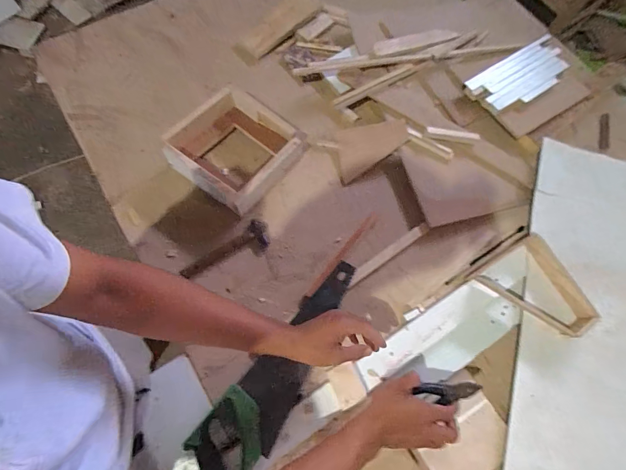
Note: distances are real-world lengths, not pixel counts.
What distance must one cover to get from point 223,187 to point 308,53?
45.5cm

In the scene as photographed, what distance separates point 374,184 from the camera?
754mm

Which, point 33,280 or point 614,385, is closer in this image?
point 33,280

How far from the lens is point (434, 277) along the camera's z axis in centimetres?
70.3

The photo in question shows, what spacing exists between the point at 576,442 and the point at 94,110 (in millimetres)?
1219

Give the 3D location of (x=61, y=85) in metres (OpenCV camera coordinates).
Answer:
(-0.631, -0.374, 0.856)

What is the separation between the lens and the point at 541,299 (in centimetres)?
67.3

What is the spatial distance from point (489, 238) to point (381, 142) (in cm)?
31.6

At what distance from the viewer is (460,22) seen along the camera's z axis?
3.236 feet

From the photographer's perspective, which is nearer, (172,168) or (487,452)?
(487,452)

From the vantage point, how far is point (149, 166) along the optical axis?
2.471ft

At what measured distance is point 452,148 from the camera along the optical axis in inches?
30.51

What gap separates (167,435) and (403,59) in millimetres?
931

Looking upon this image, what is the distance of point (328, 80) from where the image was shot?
829 millimetres

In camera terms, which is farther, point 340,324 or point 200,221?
point 200,221

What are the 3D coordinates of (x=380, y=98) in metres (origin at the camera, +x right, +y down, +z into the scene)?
(0.157, -0.317, 0.795)

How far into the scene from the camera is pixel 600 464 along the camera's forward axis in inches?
23.19

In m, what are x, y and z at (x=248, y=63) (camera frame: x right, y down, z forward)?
(-0.166, -0.443, 0.883)

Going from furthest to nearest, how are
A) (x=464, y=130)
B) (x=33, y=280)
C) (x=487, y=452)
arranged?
(x=464, y=130)
(x=487, y=452)
(x=33, y=280)

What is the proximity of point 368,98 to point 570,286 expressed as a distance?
1.863 ft

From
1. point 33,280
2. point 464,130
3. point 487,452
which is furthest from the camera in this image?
point 464,130

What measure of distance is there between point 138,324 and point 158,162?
44.5 centimetres

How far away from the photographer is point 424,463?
0.595 meters
